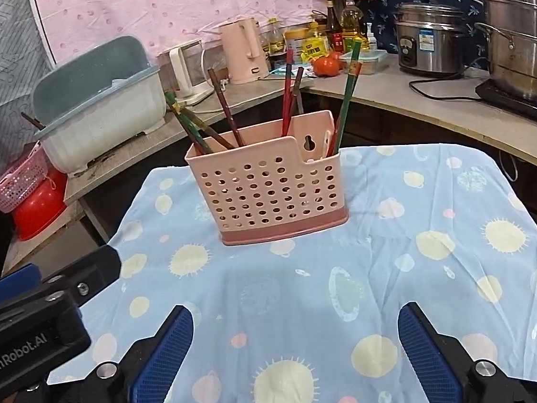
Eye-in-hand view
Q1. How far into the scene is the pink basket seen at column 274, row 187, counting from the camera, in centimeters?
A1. Roughly 36 centimeters from the viewpoint.

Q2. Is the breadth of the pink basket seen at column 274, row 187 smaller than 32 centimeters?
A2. Yes

